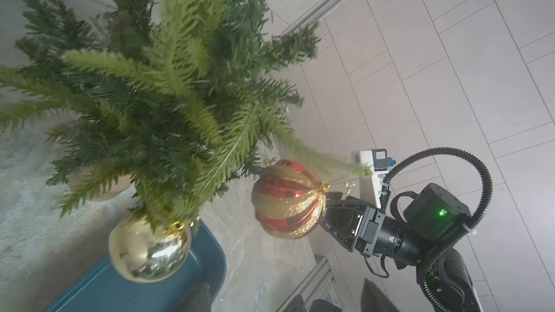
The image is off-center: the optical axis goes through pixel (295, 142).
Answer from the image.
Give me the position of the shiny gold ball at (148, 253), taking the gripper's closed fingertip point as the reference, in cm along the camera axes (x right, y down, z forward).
(-10.2, 1.7, 7.6)
